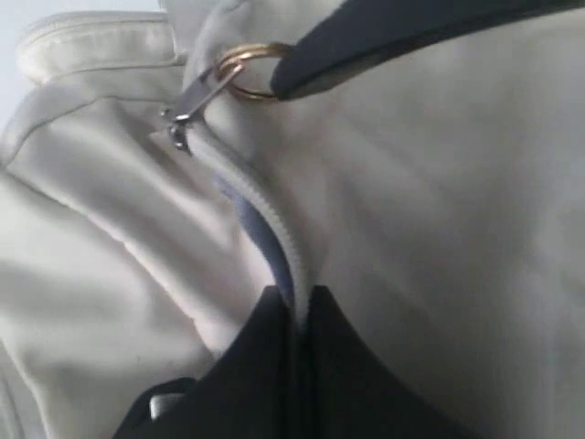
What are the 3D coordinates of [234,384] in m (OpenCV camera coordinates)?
(-0.009, 0.030, 0.073)

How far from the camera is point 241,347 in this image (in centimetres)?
8.5

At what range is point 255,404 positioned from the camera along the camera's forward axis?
0.220ft

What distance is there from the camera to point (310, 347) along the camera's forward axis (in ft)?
0.300

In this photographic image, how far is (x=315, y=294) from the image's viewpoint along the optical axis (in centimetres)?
10.9

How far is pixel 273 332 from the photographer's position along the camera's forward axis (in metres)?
0.090

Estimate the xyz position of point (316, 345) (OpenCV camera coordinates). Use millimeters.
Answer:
(5, 28, 87)

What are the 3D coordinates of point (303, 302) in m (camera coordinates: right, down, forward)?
(0.003, 0.024, 0.103)

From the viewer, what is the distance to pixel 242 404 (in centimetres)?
6.7

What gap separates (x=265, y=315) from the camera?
9.7cm

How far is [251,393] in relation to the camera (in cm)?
7.0

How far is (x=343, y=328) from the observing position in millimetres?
93
